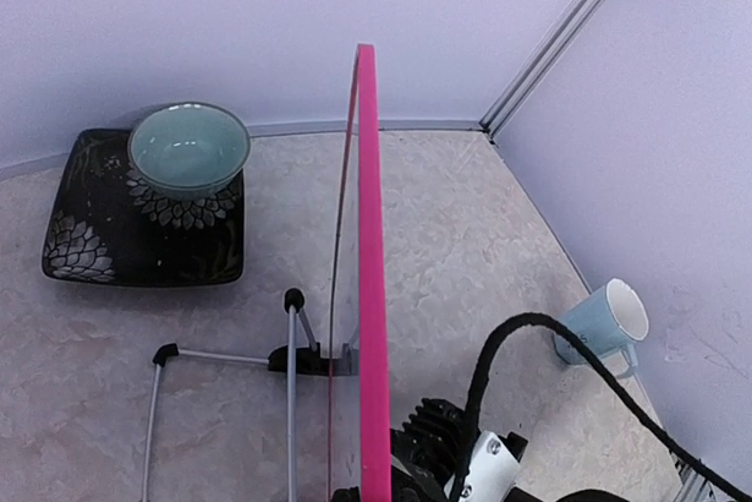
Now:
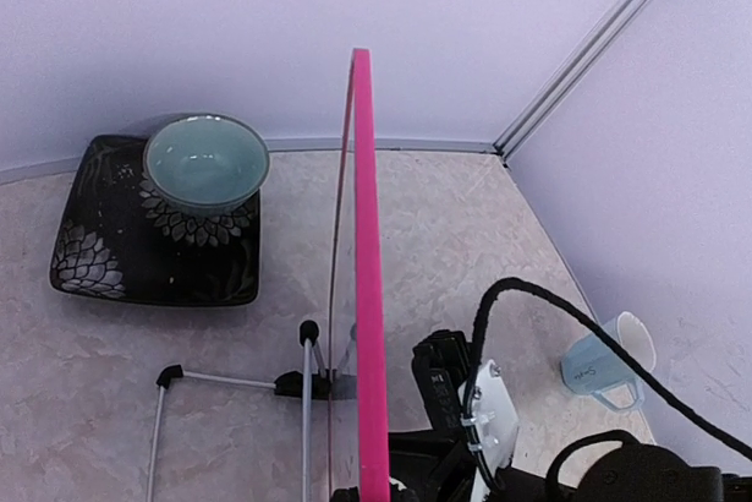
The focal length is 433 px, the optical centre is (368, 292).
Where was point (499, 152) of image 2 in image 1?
[485, 129]
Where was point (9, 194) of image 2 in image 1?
[1, 190]
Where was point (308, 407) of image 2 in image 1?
[293, 377]
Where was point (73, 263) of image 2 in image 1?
[64, 252]
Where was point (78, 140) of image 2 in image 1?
[67, 135]
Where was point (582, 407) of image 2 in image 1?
[576, 377]
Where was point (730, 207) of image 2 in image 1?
[718, 172]
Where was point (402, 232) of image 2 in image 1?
[387, 208]
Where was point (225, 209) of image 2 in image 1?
[209, 191]
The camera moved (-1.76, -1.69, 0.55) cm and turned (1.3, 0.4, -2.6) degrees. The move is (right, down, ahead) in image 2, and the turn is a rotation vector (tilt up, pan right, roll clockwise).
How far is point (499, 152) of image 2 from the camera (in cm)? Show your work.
Same point in image 1: (485, 129)
Lens distortion: too large to triangulate
Depth ≈ 78.7 cm
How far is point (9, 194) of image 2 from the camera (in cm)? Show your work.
Same point in image 1: (1, 190)
Lens distortion: too large to triangulate
Depth ≈ 33.1 cm
